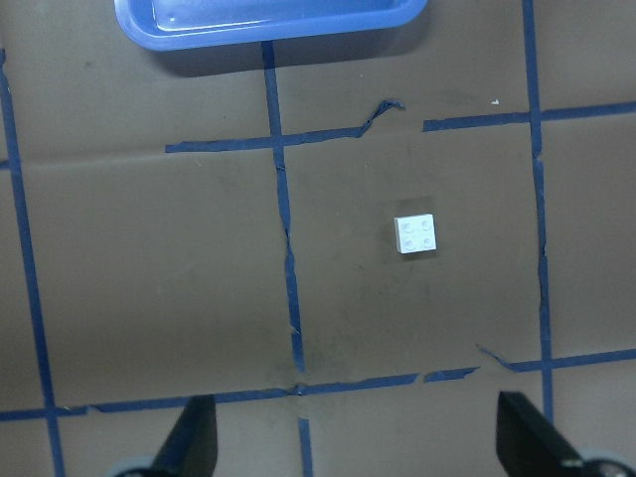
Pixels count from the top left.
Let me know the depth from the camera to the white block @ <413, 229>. 41.3 centimetres
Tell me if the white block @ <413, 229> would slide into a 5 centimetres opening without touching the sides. Yes
